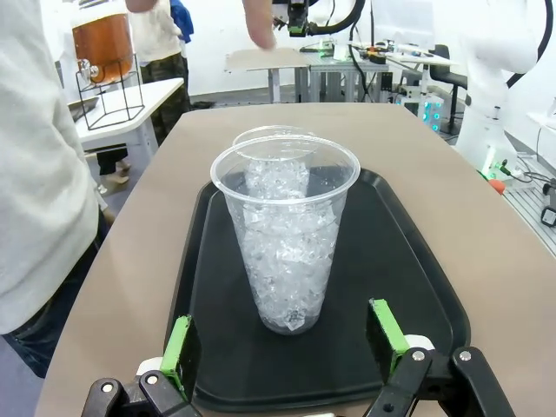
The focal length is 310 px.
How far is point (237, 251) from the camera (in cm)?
34.7
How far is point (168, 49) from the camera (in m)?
1.836
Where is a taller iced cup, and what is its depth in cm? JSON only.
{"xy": [287, 243], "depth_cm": 18.8}
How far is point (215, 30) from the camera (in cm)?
325.9
